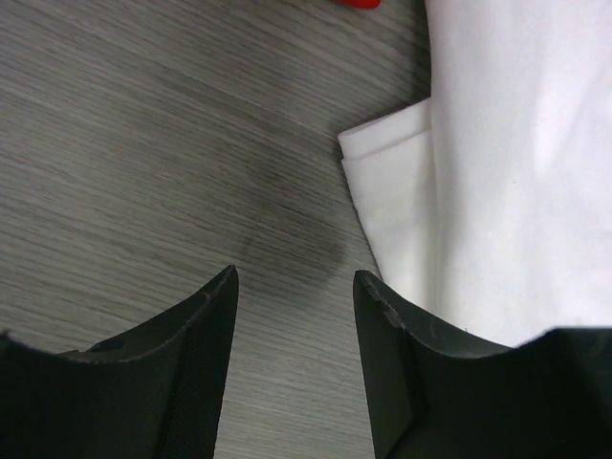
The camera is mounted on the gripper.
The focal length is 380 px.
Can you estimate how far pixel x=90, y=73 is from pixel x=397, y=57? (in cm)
Around 11.1 centimeters.

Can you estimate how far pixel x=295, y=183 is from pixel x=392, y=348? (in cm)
Around 8.2 centimeters.

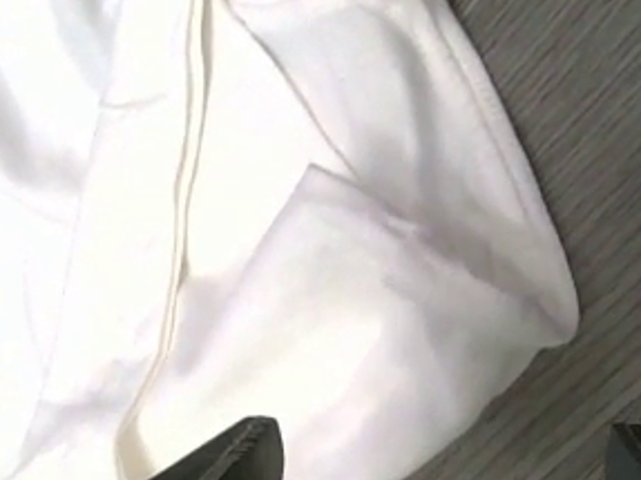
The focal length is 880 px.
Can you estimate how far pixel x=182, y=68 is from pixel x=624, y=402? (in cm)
Around 15.6 centimeters.

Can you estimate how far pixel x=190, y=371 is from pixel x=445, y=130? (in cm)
Around 9.8 centimeters.

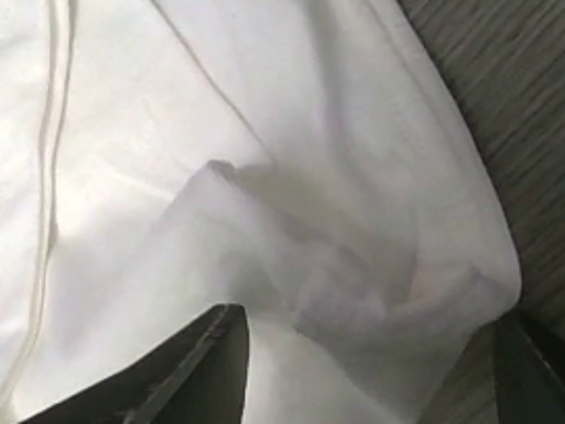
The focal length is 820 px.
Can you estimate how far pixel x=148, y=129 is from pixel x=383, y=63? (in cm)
Around 5.7 centimeters.

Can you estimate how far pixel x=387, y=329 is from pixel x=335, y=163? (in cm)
Around 3.4 centimeters.

